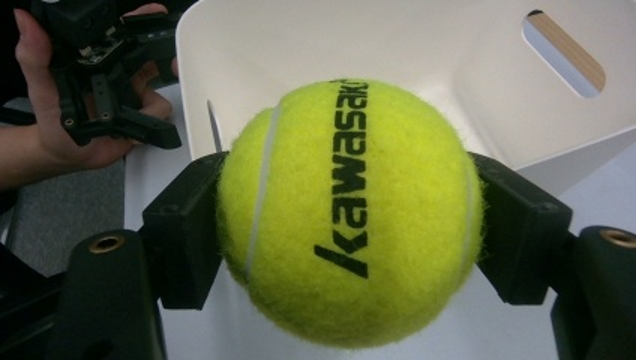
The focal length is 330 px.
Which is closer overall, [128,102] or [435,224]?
[435,224]

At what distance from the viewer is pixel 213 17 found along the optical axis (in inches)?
8.83

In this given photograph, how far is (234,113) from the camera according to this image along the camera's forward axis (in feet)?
0.896

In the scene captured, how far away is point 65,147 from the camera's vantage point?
279mm

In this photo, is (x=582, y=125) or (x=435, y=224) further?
(x=582, y=125)

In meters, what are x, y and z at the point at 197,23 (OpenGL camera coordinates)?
(-0.080, 0.104, -0.216)

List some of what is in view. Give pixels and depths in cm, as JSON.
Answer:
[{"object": "bin", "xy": [450, 68], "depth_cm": 33.4}, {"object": "ball", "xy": [353, 215], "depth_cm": 6.5}]

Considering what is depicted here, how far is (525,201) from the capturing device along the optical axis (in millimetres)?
74

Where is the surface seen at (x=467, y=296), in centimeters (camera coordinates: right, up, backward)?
(11.7, -9.1, -25.3)

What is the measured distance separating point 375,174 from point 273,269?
0.029m

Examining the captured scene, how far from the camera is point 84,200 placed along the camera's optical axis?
1096 mm

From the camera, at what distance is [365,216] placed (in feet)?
0.215

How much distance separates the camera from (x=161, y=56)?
27.8 centimetres

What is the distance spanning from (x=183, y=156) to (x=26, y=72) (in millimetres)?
138

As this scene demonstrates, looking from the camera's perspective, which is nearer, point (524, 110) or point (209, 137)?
point (209, 137)

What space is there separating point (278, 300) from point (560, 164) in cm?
15.7

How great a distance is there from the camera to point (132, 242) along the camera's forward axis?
0.229 feet

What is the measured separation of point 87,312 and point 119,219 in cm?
117.2
